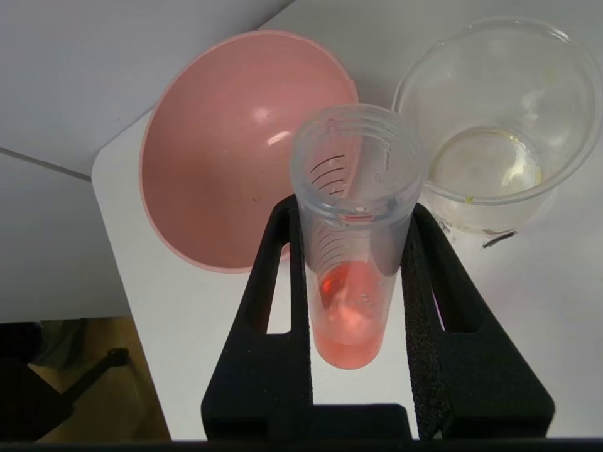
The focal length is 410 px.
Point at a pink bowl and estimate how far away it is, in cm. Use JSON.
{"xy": [238, 101], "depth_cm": 29.6}
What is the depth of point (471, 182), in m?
0.264
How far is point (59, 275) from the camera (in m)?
0.596
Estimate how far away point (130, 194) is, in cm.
36.3
